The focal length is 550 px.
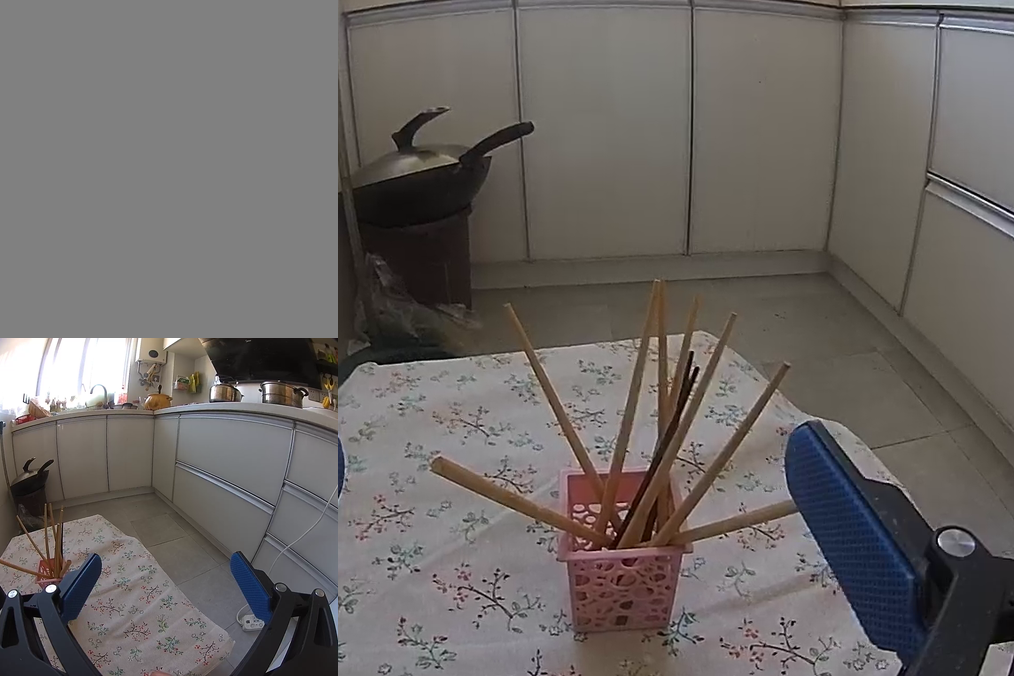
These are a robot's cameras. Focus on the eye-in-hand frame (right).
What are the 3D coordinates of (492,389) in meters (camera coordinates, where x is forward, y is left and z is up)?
(0.560, 0.194, -0.058)

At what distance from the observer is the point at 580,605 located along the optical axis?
32.2cm

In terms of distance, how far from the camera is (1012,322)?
31.94 inches

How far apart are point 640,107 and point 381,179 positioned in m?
0.614

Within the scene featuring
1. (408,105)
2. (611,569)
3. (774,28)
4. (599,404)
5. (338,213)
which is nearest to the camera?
(611,569)

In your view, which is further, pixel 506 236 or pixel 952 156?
pixel 506 236

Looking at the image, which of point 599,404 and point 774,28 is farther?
point 774,28

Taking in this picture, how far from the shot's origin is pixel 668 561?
1.016 ft

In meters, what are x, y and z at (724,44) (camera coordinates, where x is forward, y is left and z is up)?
(1.137, -0.136, 0.668)

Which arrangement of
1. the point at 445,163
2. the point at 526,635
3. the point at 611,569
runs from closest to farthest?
1. the point at 611,569
2. the point at 526,635
3. the point at 445,163

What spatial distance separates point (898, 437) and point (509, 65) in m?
1.105

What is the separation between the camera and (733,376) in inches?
24.34

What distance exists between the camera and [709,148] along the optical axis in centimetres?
126.0

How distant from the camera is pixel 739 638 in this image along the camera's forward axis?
347 millimetres

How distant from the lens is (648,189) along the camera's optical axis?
1.282 metres

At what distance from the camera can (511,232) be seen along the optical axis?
1.260 meters

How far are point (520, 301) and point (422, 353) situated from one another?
1.361 ft

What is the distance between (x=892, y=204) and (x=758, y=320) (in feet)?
1.374

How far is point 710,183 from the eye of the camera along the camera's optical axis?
130.7 cm

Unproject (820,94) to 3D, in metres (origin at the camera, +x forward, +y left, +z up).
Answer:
(1.246, -0.386, 0.591)

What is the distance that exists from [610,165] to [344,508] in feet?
3.317

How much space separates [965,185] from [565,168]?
0.873 m

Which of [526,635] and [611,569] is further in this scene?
[526,635]
